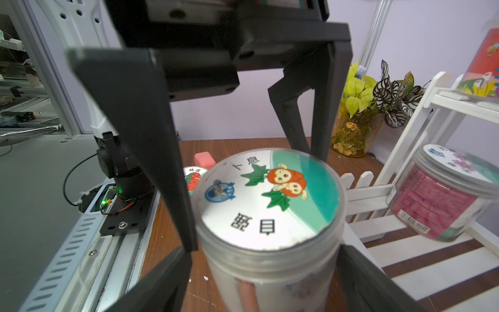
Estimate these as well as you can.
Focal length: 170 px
the pink-labelled jar located at (446,189) lateral displacement from the fingertips (cm; use signs: + is right):
20.3
gap fingertips the lid located at (267,198) (cm):
3.0
forward reach from the fingertips to the pink-labelled jar located at (446,189) (cm):
9.9
